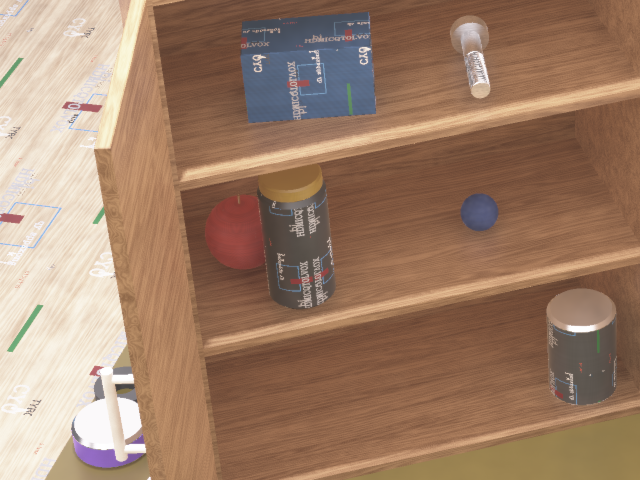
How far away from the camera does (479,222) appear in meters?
2.401

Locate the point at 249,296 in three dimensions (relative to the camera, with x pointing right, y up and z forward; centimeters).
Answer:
(-7.2, -5.8, 236.7)

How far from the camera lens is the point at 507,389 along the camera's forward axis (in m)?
2.528

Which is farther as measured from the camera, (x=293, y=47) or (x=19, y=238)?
(x=19, y=238)

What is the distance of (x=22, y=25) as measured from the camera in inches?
196.85

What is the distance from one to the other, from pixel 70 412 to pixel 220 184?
5.027ft

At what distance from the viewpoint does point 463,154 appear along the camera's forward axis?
2.528 m

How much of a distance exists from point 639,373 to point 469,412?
0.188 meters

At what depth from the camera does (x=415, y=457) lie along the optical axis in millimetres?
2453

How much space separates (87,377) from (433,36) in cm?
178.4

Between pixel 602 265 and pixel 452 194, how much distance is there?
204 millimetres

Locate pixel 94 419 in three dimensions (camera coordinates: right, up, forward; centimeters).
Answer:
(-24.6, -19.5, 250.8)

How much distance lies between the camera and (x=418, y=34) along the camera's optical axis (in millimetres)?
2363

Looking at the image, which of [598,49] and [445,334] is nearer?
[598,49]

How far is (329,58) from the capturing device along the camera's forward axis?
7.256 ft

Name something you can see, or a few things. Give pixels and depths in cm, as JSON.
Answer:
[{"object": "can", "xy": [99, 436], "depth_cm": 248.4}, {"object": "jar", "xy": [296, 236], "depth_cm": 228.1}]

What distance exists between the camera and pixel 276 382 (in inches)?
101.23
